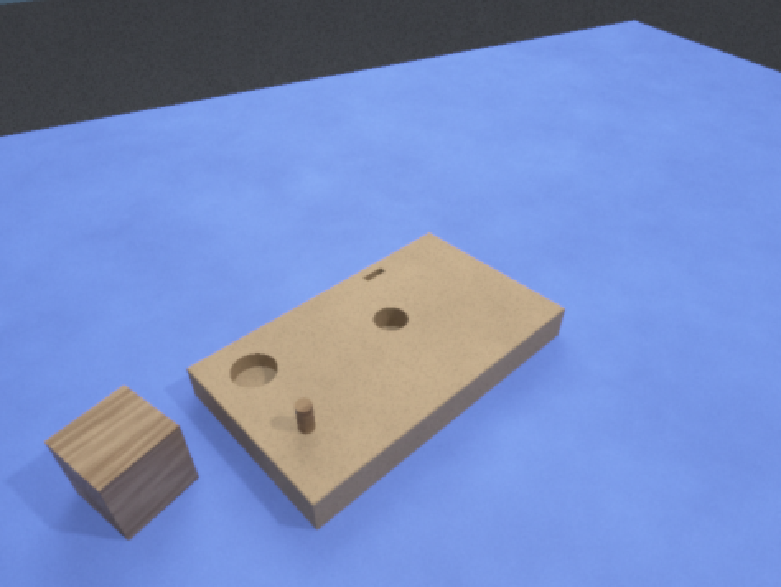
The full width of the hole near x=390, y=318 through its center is 17 mm.
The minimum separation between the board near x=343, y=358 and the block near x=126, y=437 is 21 mm.
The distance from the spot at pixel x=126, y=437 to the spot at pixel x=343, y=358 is 97 mm.
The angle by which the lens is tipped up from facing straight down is 50 deg.
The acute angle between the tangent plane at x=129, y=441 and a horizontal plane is 0 deg.
